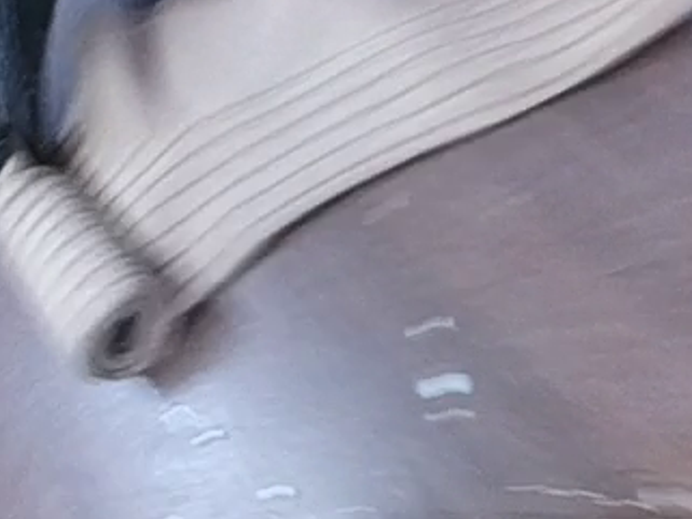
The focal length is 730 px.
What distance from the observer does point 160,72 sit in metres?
0.19

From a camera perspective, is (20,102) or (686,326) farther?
(20,102)

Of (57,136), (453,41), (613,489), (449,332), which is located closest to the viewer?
(613,489)

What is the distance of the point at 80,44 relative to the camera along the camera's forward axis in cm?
21.1

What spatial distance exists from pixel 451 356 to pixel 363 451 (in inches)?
1.03

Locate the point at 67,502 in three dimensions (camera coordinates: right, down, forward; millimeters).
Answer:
(-70, 58, 165)

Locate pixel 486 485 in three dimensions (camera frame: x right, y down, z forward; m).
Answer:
(0.026, 0.043, 0.134)

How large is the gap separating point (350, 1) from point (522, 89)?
0.05m

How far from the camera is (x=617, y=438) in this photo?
5.05 inches

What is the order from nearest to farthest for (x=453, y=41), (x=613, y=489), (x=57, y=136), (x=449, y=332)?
1. (x=613, y=489)
2. (x=449, y=332)
3. (x=453, y=41)
4. (x=57, y=136)

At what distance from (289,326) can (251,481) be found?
3.4 centimetres

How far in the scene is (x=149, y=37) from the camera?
20.1cm

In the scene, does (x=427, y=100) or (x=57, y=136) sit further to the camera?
(x=57, y=136)

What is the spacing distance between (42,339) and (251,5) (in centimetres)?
10.5

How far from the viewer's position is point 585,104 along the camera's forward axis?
152 mm

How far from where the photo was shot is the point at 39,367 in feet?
0.59

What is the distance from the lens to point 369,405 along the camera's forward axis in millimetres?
147

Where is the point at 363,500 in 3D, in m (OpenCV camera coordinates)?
(0.002, 0.048, 0.141)

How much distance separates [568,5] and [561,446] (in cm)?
10.2

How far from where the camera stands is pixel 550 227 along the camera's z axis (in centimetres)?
14.5

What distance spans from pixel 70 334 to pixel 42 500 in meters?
0.05

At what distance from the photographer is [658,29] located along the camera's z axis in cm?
15.1

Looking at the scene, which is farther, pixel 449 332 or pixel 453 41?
pixel 453 41
